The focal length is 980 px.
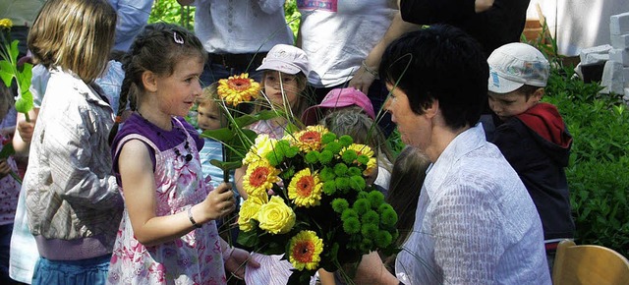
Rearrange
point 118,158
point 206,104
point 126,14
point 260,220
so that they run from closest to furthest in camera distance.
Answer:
point 260,220 → point 118,158 → point 206,104 → point 126,14

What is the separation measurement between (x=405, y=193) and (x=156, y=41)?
113cm

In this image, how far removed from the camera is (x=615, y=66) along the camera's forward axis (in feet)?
23.4

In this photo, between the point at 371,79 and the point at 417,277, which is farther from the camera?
the point at 371,79

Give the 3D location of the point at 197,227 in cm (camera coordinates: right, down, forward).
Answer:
(-40, 29, 332)

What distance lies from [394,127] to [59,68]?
193cm

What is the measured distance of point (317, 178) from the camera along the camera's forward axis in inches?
111

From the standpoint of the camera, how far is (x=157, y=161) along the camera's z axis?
11.4 feet

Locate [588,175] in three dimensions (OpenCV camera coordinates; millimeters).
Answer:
(1542, 186, 5531)

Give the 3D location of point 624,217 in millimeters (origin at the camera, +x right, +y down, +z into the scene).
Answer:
(1659, 402, 5254)

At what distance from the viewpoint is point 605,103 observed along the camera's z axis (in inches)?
278

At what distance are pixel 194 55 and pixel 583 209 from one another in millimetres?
2581

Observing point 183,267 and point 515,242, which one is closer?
point 515,242

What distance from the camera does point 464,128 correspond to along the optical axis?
9.46ft

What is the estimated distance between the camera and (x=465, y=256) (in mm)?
2660

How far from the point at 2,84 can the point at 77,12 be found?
53.4 inches

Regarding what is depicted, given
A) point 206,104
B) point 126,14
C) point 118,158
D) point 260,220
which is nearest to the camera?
point 260,220

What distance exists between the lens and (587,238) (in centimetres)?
521

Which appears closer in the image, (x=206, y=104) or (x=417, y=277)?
(x=417, y=277)

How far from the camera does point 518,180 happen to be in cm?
283

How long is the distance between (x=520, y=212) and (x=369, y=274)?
66 centimetres

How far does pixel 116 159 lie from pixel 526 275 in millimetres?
1514

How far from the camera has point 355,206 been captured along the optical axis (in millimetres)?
2742
